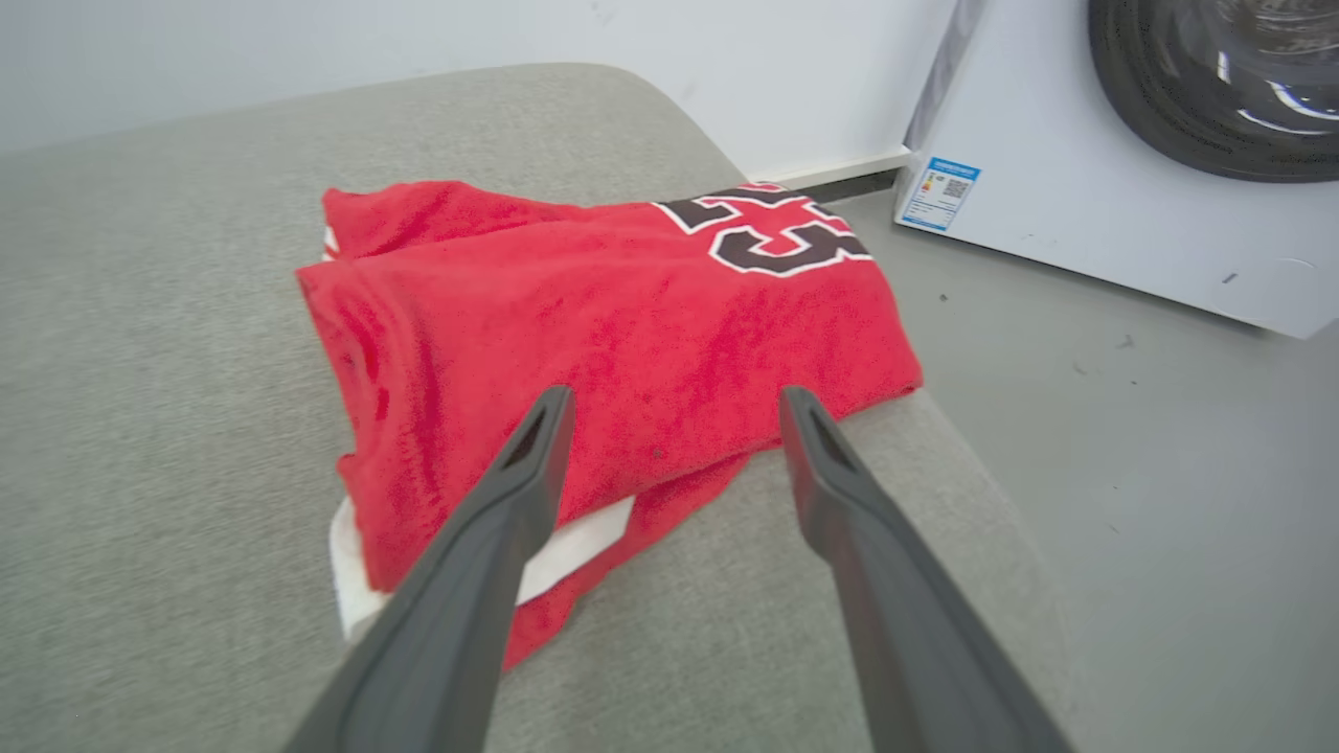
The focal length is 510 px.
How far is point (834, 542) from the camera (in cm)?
7.8
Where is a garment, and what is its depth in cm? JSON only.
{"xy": [685, 304], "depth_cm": 18.3}
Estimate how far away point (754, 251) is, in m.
0.21
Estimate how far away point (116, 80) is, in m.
0.42
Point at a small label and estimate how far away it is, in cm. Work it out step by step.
Position in the image: (950, 179)
Endpoints: (922, 226), (956, 163)
Size in the image = sqrt((956 - 922)^2 + (226 - 163)^2) = 72 px
Physical size ≈ 10.7 cm
Depth = focal length * physical size / size in the image = 510 * 10.7 / 72 = 75.8 cm
